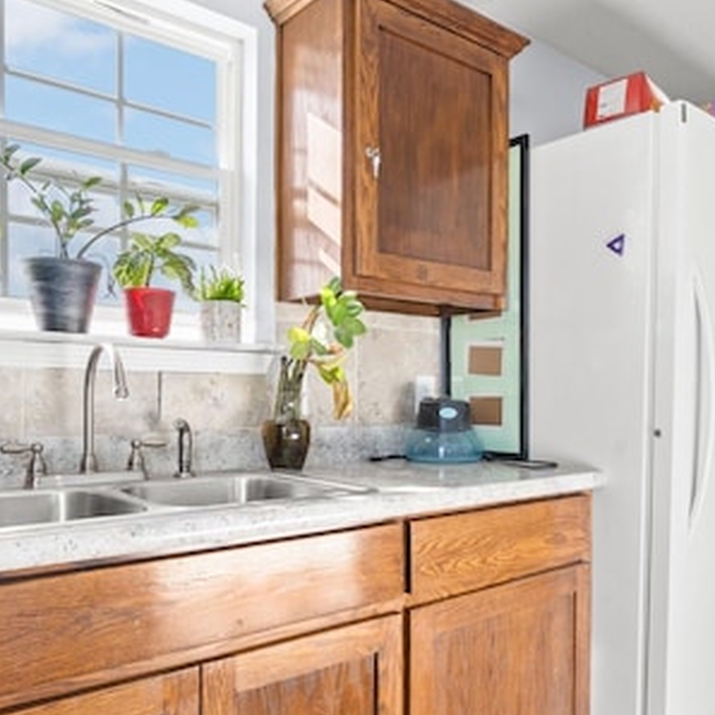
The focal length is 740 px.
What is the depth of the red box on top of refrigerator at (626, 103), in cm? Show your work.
Endpoints: (583, 118), (667, 95)
Physical size ≈ 25.6 cm
Size in pixels = √((667 − 583)² + (118 − 95)²) = 87 px
Distance from the camera = focal length × physical size / size in pixels = 740 × 25.6 / 87 = 217.7 cm
